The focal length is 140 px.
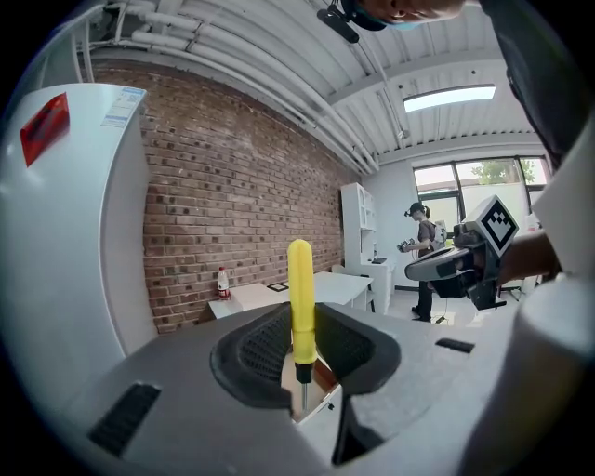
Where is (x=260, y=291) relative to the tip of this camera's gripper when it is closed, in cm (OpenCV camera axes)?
(-26.7, 31.1, 76.1)

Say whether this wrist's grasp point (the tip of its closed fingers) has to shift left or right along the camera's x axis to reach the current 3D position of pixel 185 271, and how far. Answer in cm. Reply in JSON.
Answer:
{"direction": "left", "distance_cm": 70.8}

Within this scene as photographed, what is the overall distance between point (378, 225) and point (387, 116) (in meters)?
2.11

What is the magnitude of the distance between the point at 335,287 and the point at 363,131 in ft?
8.69

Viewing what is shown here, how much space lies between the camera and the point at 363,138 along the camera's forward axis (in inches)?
87.53

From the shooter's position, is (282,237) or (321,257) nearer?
(282,237)

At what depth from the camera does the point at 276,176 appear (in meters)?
1.25

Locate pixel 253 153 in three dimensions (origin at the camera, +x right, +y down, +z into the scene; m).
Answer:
(-0.401, -0.708, 1.071)

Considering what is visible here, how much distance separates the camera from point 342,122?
57.28 inches

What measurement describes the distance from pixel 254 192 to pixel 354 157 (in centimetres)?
225.4

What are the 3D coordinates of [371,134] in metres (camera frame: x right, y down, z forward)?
(1.312, -1.884, 2.091)

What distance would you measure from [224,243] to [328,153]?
78.95 inches

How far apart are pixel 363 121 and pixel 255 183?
2.12 meters

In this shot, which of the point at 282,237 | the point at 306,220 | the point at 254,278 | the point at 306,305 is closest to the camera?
the point at 306,305

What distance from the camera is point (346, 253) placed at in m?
2.01

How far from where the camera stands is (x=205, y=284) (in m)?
0.79

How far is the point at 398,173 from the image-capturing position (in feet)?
8.35

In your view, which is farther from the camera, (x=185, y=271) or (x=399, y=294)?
(x=399, y=294)

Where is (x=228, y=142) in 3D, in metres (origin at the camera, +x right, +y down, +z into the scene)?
(-0.560, -0.730, 0.905)

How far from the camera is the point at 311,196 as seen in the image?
163.1 centimetres

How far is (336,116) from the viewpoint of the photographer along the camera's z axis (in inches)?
53.40

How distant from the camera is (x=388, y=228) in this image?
8.912 ft

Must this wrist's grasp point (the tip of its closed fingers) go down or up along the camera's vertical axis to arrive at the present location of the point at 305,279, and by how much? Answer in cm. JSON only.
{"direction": "up", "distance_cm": 2.1}

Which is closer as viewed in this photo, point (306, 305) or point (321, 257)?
point (306, 305)

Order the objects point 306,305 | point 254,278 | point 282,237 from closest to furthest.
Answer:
1. point 306,305
2. point 254,278
3. point 282,237

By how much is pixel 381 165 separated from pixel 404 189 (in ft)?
2.57

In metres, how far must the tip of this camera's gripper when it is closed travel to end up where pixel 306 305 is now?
0.01
